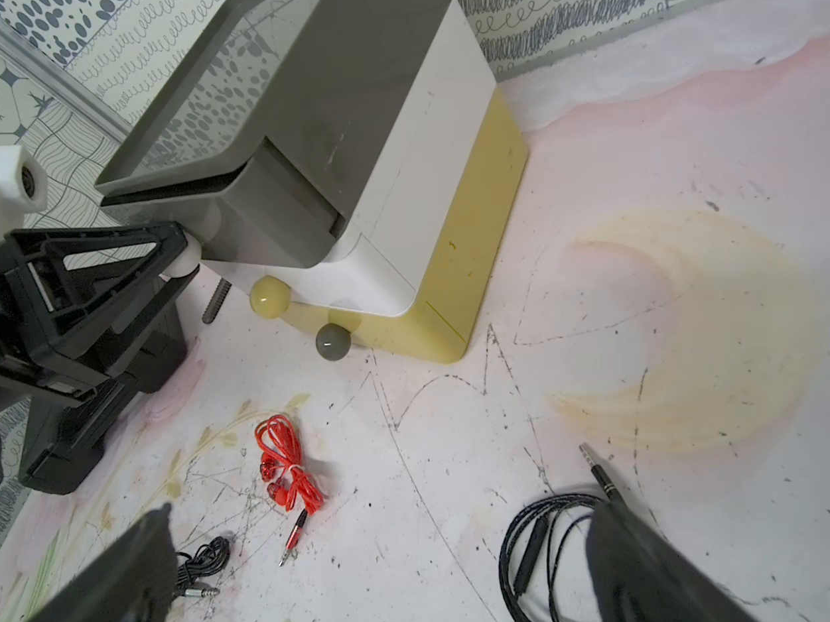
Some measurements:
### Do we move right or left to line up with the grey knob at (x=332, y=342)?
left

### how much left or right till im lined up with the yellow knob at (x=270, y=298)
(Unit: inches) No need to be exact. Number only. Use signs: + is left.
3

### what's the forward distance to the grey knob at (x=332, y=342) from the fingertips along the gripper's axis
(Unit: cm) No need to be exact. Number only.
23

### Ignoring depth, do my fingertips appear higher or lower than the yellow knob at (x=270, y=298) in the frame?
lower

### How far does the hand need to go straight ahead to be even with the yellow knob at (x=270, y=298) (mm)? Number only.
210

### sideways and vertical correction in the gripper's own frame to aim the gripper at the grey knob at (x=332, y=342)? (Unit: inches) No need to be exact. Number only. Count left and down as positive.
[2, 5]

